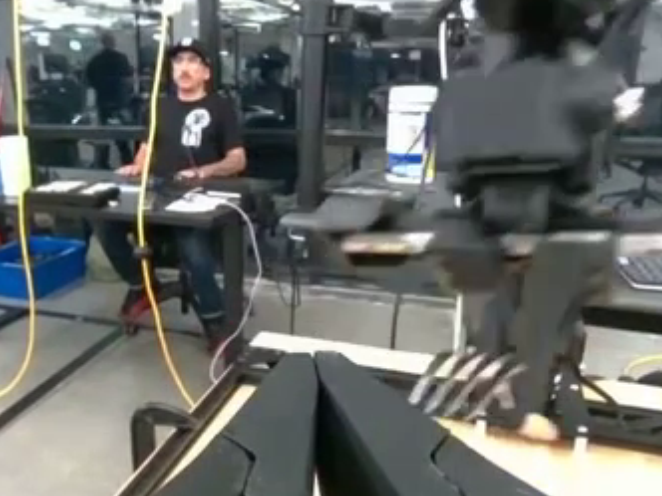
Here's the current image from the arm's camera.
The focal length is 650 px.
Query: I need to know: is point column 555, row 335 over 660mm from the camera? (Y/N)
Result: N
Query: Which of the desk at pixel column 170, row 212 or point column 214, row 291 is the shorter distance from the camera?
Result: It's the desk at pixel column 170, row 212.
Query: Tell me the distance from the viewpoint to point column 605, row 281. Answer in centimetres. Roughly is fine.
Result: The camera is 28cm from point column 605, row 281.
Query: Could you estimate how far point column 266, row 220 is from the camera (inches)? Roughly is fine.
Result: I'd estimate 93in.
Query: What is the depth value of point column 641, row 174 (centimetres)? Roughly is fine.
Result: Roughly 348cm.
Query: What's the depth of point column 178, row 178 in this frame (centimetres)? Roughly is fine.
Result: Maybe 236cm.
